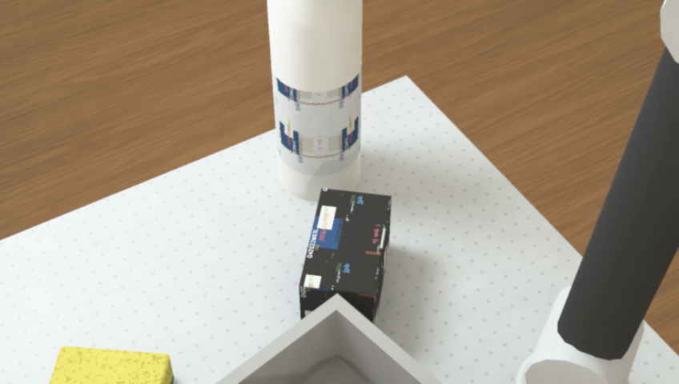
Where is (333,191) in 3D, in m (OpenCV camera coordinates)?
(-0.006, 0.000, 1.052)

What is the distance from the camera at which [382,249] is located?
1003mm

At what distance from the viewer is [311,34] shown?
0.978 metres

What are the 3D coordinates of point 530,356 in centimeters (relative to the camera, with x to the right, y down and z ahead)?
(17.1, 14.7, 97.0)

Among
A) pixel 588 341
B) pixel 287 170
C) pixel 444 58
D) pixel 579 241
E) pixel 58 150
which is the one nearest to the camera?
pixel 588 341

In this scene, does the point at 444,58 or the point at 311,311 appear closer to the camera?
the point at 311,311

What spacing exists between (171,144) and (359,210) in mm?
1144

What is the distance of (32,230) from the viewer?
1118 millimetres

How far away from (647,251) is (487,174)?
16.73 inches

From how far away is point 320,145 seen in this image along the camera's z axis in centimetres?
108.1

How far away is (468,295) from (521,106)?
3.895ft

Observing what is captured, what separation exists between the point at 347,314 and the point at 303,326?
0.039 m

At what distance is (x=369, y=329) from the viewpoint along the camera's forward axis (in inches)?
36.95

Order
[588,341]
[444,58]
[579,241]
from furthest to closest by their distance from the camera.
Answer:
[444,58]
[579,241]
[588,341]

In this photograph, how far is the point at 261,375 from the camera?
0.923 m

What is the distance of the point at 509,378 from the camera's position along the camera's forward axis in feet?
3.255

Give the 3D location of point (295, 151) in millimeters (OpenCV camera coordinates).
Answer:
(-45, -41, 1096)

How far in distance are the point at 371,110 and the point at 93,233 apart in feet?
1.124

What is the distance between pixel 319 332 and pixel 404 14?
1.539 m

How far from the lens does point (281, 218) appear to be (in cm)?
112.7

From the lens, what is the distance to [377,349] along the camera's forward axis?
931mm

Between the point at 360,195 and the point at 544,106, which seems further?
the point at 544,106
